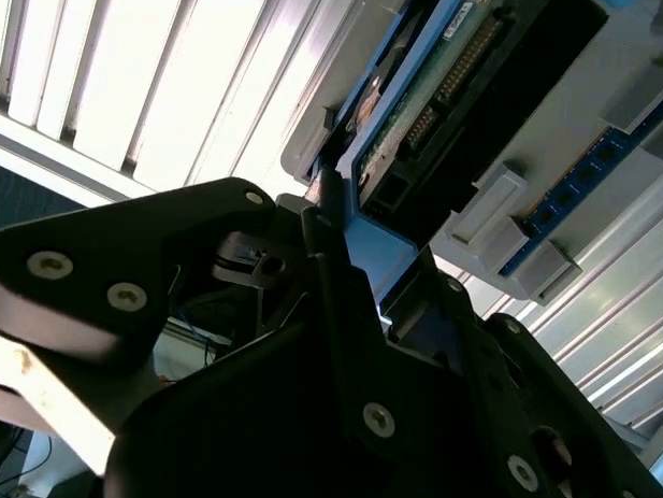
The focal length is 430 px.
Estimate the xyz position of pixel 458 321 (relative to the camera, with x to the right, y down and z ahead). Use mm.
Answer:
(30, 17, 101)

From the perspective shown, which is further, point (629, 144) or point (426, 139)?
point (629, 144)

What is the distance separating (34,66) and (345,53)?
18.0 cm

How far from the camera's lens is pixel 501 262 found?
269mm

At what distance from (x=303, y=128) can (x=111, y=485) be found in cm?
22.4

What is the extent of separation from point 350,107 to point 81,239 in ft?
0.577

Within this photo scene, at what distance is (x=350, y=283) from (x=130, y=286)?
4.3 centimetres

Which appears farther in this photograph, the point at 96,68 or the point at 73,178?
the point at 73,178

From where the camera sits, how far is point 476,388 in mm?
79

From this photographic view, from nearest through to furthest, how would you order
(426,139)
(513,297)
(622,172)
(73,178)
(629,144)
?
(426,139) → (629,144) → (622,172) → (73,178) → (513,297)

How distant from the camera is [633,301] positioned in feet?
1.043

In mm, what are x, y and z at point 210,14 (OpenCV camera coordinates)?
(-66, -127, 227)

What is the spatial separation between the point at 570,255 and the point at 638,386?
0.171 metres

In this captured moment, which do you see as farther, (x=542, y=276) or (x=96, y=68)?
(x=542, y=276)

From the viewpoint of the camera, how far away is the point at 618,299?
317mm

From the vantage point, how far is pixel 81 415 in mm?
60

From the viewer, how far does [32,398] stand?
0.067 meters

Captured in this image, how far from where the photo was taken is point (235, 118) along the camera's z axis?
0.256 metres

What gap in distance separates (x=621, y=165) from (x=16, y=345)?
0.303 metres

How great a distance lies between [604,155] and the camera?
23.8 cm

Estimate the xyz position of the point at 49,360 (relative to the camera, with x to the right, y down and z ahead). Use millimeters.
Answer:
(-42, 17, 63)

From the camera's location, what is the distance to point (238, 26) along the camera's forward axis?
0.752ft

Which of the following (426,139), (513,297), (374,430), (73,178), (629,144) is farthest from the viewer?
(513,297)
